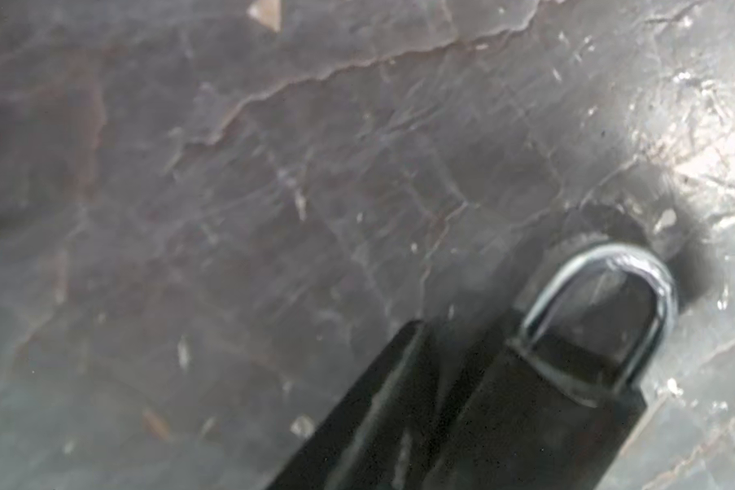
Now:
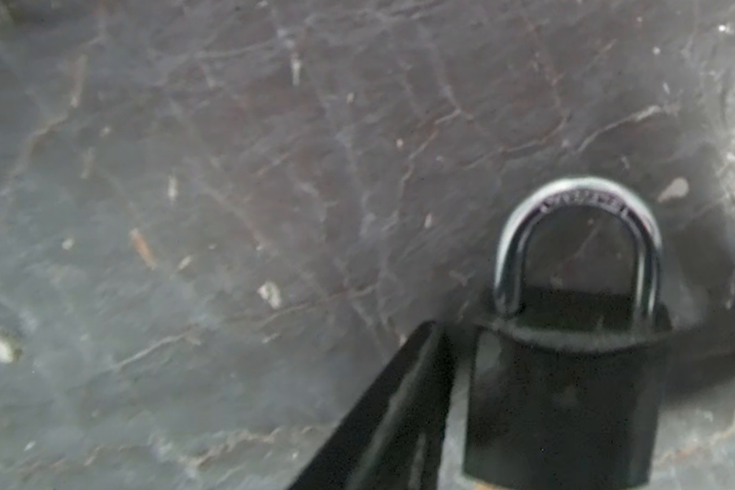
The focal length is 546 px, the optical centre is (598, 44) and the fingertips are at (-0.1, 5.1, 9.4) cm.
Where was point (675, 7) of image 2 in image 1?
[641, 67]
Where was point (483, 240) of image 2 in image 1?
[505, 314]
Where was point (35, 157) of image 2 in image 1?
[18, 368]
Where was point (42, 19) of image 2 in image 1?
[11, 222]
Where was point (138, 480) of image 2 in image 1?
out of view
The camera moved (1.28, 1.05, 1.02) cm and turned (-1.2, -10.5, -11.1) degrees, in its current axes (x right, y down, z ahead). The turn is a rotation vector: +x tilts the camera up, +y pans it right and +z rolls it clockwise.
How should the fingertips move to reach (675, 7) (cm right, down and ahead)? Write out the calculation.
Same point in image 1: (641, 67)
Lens distortion: small
Without the rotation = (641, 67) rotated by (1.2, 10.5, 11.1) degrees = (739, 74)
Parallax in y = 74 - 7 = 67 px
Pixels from centre = 74 - 44 = 30 px
Depth = (focal length * move down - pixels from centre * move ahead) / parallax = (546 * 1.05 - 30 * 1.02) / 67 = (573.3 - 30.6) / 67 = 542.7 / 67 = 8.1 cm
Right of the camera = (x - centre x) * depth / focal length = (675 - 598) * 8.1 / 546 = 1.1 cm
Down from the camera = (y - centre y) * depth / focal length = (7 - 44) * 8.1 / 546 = -0.5 cm
From the fingertips = (right, down, depth) - fingertips = (1.1, -0.5, 8.1) - (-0.1, 5.1, 9.4) = (1.2, -5.6, -1.3) cm
Between the fingers? no
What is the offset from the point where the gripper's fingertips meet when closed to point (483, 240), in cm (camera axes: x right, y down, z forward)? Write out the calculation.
Same point in image 1: (505, 314)
Lens distortion: small
Without the rotation = (505, 314) rotated by (1.2, 10.5, 11.1) degrees = (558, 282)
Parallax in x = 558 - 483 = 75 px
Pixels from centre = 558 - 598 = -40 px
Depth = (focal length * move right - pixels from centre * move ahead) / parallax = (546 * 1.28 - (-40) * 1.02) / 75 = (698.88 - (-40.8)) / 75 = 739.68 / 75 = 9.9 cm
Right of the camera: about -2.1 cm
Down from the camera: about 3.3 cm
From the fingertips = (right, down, depth) - fingertips = (-2.1, 3.3, 9.9) - (-0.1, 5.1, 9.4) = (-2.0, -1.8, 0.5) cm
Between the fingers? maybe
